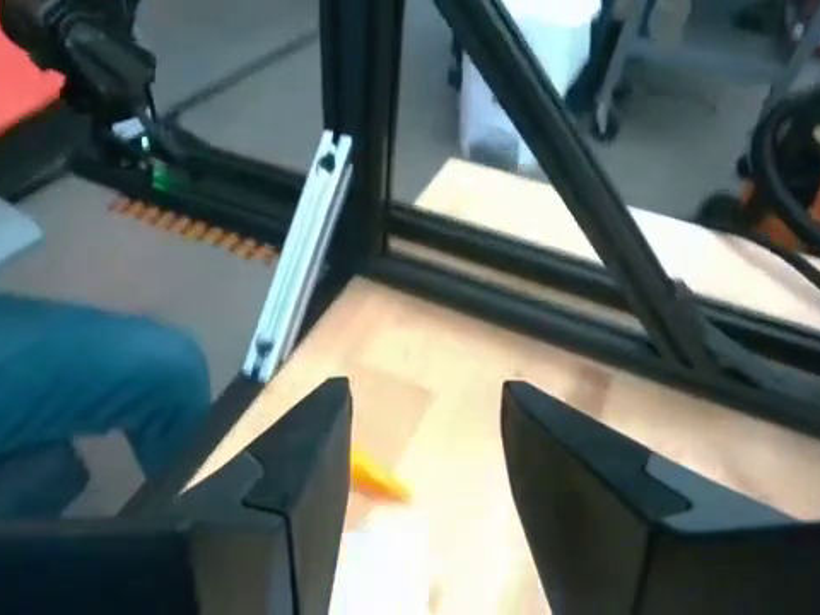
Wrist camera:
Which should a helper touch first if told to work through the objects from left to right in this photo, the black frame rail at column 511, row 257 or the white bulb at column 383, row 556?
the white bulb
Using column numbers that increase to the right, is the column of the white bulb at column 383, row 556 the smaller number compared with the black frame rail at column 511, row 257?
yes
